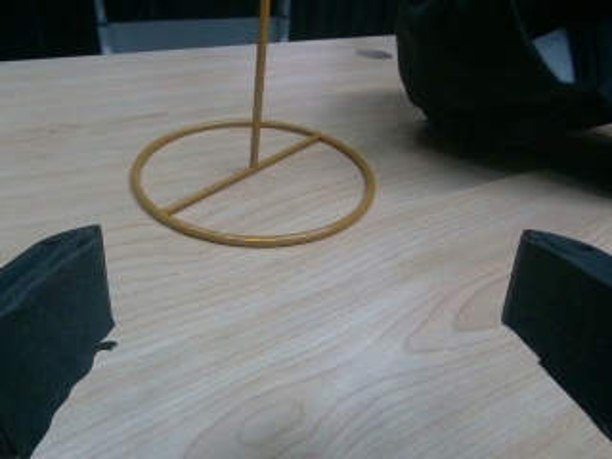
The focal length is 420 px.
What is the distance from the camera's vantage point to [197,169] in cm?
27.8

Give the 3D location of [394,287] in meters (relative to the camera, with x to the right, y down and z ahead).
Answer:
(0.043, 0.028, 0.206)

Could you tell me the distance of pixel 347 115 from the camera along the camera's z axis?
0.38 meters

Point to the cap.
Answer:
(511,77)

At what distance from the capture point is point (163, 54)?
1.608 ft

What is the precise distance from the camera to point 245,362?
0.530 feet

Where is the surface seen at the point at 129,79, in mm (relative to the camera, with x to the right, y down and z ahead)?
(-181, -154, 409)

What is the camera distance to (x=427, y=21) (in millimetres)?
275

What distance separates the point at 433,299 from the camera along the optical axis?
20.3 centimetres

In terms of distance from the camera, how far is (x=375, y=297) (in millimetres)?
199

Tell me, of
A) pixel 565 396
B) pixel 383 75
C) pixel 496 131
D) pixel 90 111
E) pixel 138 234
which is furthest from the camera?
pixel 383 75

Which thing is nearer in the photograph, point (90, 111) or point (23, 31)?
point (90, 111)

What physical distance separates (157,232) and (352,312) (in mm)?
112

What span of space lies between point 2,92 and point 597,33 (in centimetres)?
47.9

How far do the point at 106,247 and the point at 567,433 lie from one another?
0.21 meters

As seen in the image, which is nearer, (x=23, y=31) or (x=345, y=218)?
(x=345, y=218)

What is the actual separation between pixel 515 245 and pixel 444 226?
0.04 m

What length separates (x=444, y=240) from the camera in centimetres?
24.3
